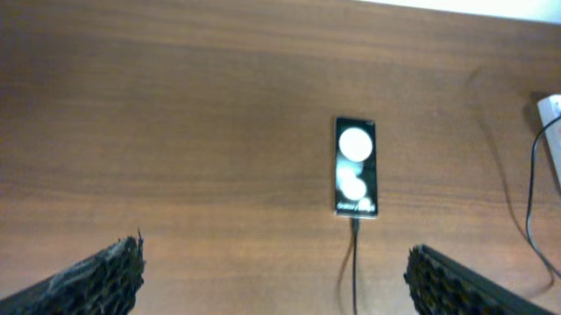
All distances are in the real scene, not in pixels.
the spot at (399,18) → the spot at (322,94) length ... 26 centimetres.
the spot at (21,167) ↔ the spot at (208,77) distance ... 30 centimetres.
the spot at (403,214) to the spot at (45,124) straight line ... 57 centimetres.
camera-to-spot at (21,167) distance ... 40 centimetres.
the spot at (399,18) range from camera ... 58 centimetres.
